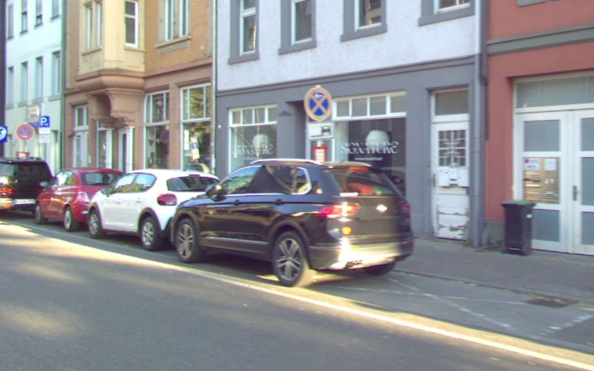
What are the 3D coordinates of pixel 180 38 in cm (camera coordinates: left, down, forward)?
(370, -463, 1981)

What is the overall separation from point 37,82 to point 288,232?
84.4ft

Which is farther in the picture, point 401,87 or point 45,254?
point 401,87

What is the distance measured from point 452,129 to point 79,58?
19042 mm

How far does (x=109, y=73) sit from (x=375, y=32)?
440 inches

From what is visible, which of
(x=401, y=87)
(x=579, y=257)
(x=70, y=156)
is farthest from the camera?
(x=70, y=156)

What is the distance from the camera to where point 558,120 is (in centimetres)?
987

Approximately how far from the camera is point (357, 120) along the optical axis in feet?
44.1

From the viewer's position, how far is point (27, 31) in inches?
1217

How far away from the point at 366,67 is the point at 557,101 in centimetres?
453

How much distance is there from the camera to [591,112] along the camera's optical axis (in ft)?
30.6

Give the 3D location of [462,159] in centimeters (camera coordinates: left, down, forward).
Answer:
(-361, -55, 1264)

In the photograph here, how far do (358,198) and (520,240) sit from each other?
3805 millimetres

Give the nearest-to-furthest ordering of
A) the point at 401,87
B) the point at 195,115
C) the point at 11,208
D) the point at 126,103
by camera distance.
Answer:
the point at 401,87 < the point at 11,208 < the point at 195,115 < the point at 126,103

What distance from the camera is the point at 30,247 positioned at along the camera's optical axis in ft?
40.1

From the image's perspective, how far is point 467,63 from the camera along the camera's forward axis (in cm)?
1091

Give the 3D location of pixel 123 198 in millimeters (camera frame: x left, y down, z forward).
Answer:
(3311, 236, 12319)

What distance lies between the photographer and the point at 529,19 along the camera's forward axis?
9879 millimetres

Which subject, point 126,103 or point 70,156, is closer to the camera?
point 126,103

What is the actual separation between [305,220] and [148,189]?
5.08 meters

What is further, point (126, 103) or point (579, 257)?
point (126, 103)

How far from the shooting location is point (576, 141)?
31.4 feet

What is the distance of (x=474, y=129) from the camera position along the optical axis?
10.7 metres
